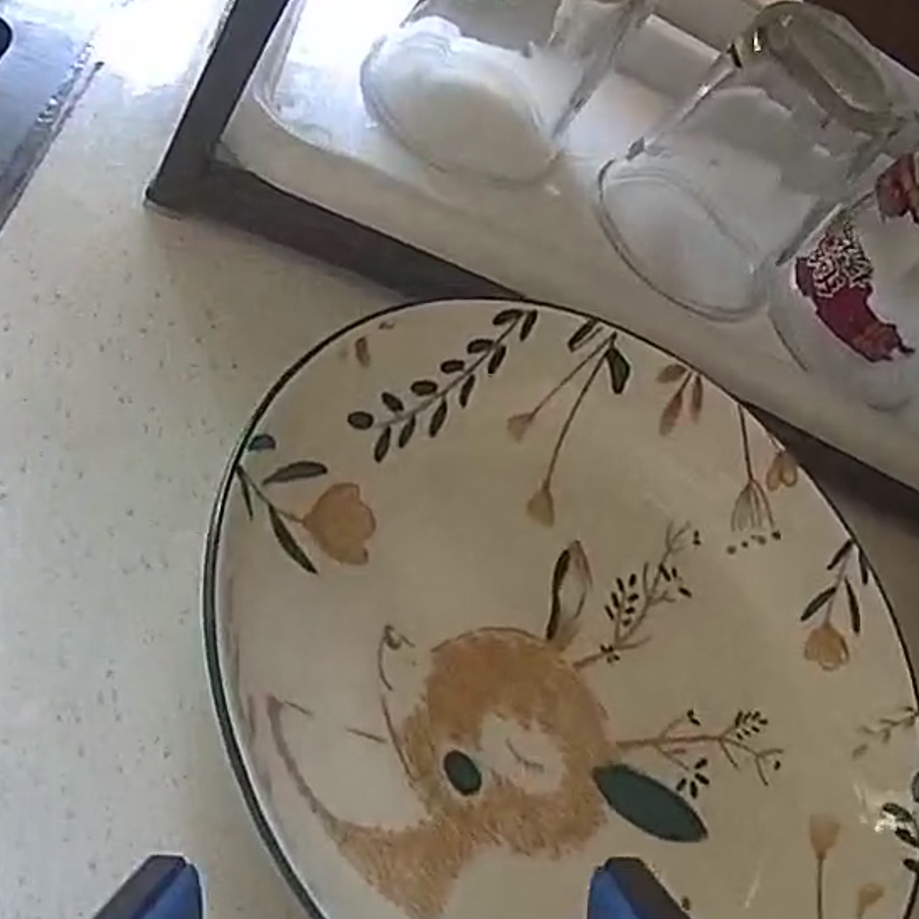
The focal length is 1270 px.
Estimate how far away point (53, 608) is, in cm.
23.9
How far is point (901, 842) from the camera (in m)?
0.28
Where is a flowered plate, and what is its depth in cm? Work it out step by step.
Pixel: (534, 611)
Edges: (358, 327), (676, 894)
Apparent size = √((676 − 358)² + (894 − 327)²) = 650 px
True size ≈ 14.0 cm
Depth = focal length × true size / apparent size = 1270 × 14.0 / 650 = 27.4 cm
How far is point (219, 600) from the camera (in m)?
0.22
